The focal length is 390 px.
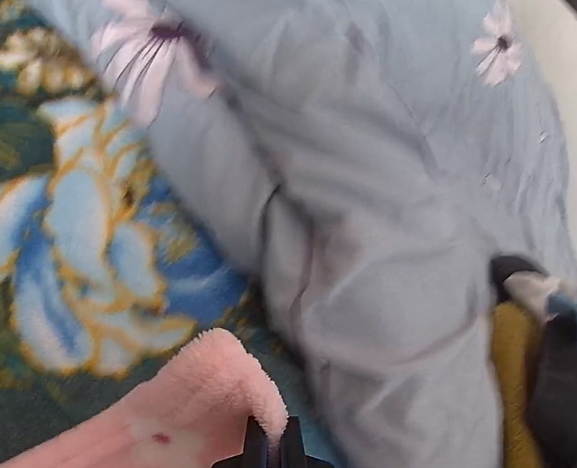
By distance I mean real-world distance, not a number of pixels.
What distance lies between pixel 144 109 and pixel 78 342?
0.489ft

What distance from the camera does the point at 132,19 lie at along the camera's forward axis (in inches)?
8.73

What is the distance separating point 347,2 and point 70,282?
0.233 m

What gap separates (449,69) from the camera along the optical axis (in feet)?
1.189

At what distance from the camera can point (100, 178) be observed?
0.222 m

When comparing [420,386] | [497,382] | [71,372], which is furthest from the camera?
[497,382]

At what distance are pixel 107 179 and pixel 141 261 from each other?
0.195 feet

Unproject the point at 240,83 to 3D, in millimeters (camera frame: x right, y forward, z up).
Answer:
(-27, 222, 92)

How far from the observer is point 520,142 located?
0.554 m

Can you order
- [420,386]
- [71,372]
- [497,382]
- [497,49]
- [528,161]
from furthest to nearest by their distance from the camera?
[528,161] → [497,49] → [497,382] → [420,386] → [71,372]

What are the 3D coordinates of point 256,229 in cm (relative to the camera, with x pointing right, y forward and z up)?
(-1.8, 22.7, 0.3)

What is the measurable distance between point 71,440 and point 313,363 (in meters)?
0.144

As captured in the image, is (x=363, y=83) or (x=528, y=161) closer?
(x=363, y=83)

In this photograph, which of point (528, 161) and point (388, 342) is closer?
point (388, 342)

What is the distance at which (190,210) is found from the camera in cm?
24.2

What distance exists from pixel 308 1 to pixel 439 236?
0.160 meters

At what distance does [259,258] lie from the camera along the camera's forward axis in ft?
0.761

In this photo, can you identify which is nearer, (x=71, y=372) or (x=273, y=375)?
(x=71, y=372)

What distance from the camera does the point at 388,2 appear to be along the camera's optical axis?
9.60 inches

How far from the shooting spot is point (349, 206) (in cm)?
21.3

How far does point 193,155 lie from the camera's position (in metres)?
0.229

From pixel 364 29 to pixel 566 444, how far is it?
35.1 centimetres

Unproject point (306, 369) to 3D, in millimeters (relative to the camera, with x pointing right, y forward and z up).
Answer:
(12, 233, -85)
